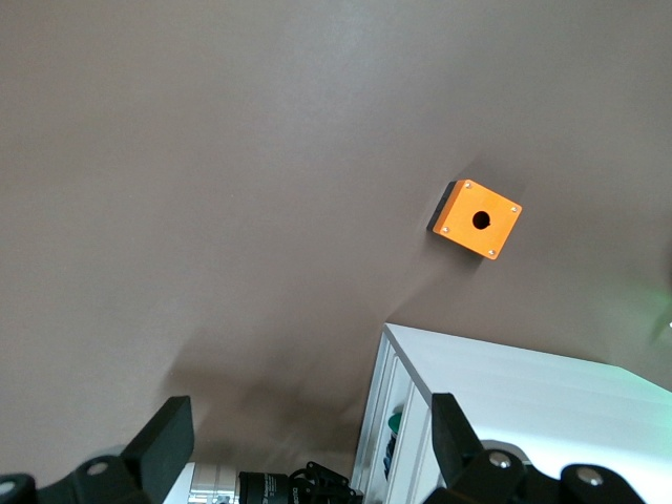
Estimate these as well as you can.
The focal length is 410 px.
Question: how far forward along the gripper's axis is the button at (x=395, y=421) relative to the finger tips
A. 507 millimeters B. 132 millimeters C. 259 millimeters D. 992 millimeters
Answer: C

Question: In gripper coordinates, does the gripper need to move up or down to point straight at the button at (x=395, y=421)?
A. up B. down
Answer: B

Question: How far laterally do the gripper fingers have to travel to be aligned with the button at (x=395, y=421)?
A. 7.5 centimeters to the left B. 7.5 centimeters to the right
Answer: B

